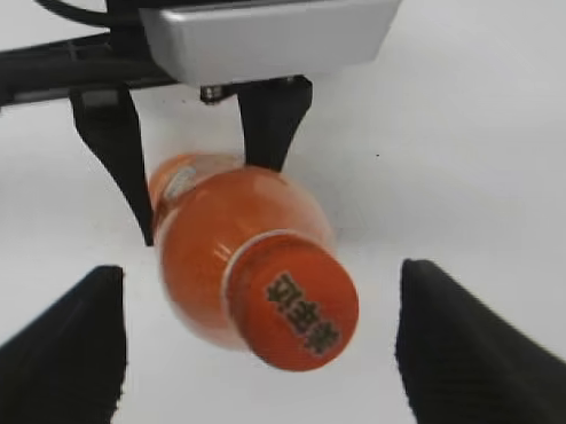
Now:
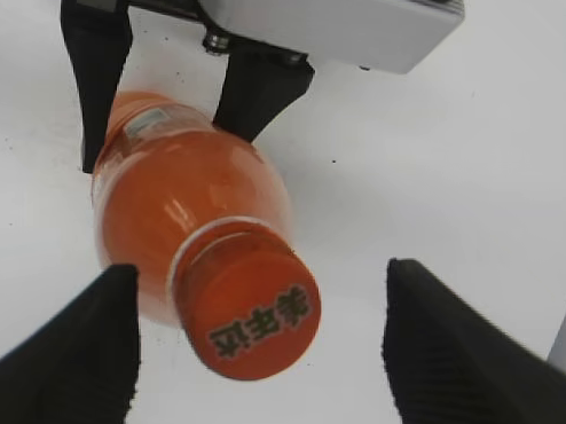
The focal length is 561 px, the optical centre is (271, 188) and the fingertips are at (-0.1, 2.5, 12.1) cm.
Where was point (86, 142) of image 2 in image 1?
[138, 219]
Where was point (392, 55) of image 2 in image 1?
[350, 49]
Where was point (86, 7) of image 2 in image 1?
[93, 108]
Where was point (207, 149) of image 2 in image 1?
[229, 186]
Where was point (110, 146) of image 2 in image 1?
[158, 214]
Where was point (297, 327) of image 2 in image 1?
[336, 315]
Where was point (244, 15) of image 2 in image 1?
[204, 69]
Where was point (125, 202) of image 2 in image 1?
[173, 254]
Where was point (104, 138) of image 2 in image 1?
[151, 210]
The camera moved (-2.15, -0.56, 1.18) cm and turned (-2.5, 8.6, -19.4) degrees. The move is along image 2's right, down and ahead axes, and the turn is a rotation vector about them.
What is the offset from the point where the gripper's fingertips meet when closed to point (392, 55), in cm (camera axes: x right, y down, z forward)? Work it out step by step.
In image 1: (350, 49)
Lens distortion: small
With the camera's turn undone = (350, 49) rotated by (2.5, -8.6, 19.4) degrees = (313, 46)
Parallax in x = 313 - 392 = -79 px
Pixels from centre = 313 - 271 = 42 px
Depth = (focal length × move right - pixels from centre × move ahead) / parallax = (561 × (-2.15) - 42 × 1.18) / (-79) = (-1206.15 - 49.56) / (-79) = -1255.71 / (-79) = 15.9 cm
Right of the camera = (x - centre x) × depth / focal length = (392 - 271) × 15.9 / 561 = 3.4 cm
Down from the camera = (y - centre y) × depth / focal length = (55 - 188) × 15.9 / 561 = -3.8 cm
From the fingertips = (right, down, depth) - fingertips = (3.4, -3.8, 15.9) - (-0.1, 2.5, 12.1) = (3.5, -6.3, 3.8) cm
Between the fingers? no
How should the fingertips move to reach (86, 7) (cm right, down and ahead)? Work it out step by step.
In image 1: (93, 108)
Lens distortion: small
With the camera's turn undone = (93, 108) rotated by (2.5, -8.6, 19.4) degrees = (39, 5)
Parallax in x = 39 - 86 = -47 px
Pixels from centre = 39 - 271 = -232 px
Depth = (focal length × move right - pixels from centre × move ahead) / parallax = (561 × (-2.15) - (-232) × 1.18) / (-47) = (-1206.15 - (-273.76)) / (-47) = -932.39 / (-47) = 19.8 cm
Right of the camera = (x - centre x) × depth / focal length = (86 - 271) × 19.8 / 561 = -6.5 cm
Down from the camera = (y - centre y) × depth / focal length = (7 - 188) × 19.8 / 561 = -6.4 cm
From the fingertips = (right, down, depth) - fingertips = (-6.5, -6.4, 19.8) - (-0.1, 2.5, 12.1) = (-6.4, -8.9, 7.7) cm
Between the fingers? no
